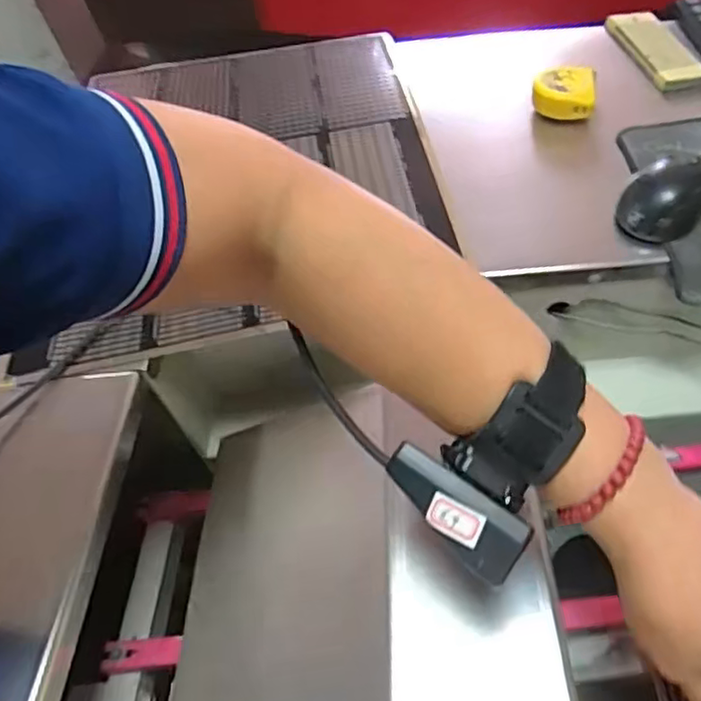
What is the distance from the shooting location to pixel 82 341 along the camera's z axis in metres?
0.470

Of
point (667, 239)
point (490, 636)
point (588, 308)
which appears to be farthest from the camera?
point (588, 308)

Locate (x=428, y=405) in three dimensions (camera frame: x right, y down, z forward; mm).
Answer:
(36, 23, 272)

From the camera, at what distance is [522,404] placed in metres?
0.250

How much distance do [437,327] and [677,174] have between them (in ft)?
1.027

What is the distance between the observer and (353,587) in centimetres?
36.5

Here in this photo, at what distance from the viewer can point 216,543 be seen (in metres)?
0.427

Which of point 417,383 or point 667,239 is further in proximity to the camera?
point 667,239

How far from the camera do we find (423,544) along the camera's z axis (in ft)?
1.178

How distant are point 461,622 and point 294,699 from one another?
9.5cm

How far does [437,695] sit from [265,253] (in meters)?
0.256

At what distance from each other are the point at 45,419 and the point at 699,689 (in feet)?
1.359

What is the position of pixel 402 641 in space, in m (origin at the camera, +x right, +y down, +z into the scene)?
(0.032, 0.156, 0.357)

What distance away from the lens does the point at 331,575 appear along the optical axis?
375 millimetres

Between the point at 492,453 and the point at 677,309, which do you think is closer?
the point at 492,453

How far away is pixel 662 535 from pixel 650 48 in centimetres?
58.1

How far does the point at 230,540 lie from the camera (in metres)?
0.424

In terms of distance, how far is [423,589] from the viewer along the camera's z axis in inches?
14.12

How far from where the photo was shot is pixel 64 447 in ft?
1.514

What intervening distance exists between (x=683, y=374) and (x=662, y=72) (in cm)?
30.9

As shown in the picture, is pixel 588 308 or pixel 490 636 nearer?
pixel 490 636

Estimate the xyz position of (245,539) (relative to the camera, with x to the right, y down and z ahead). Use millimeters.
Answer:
(-62, 115, 419)

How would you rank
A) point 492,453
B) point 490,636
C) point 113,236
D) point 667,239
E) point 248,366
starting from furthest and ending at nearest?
point 248,366 → point 667,239 → point 490,636 → point 492,453 → point 113,236
